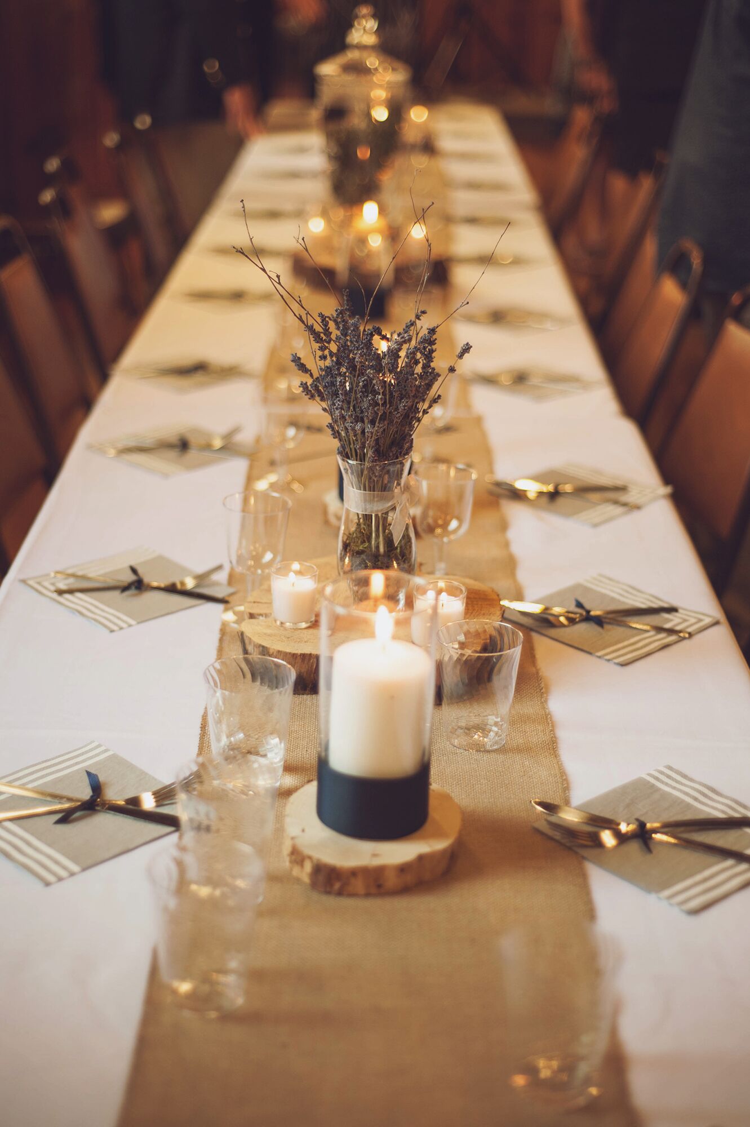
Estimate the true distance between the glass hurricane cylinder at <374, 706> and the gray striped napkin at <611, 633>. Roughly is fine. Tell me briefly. Close to 0.5 m.
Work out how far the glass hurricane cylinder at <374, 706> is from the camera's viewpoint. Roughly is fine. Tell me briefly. 1.2 m, roughly.
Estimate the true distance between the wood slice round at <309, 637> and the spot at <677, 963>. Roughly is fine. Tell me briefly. approx 0.5 m
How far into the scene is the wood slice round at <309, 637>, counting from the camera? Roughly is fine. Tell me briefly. 1.5 m from the camera.
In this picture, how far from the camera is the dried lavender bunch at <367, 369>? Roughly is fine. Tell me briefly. Its depth is about 1.4 m.
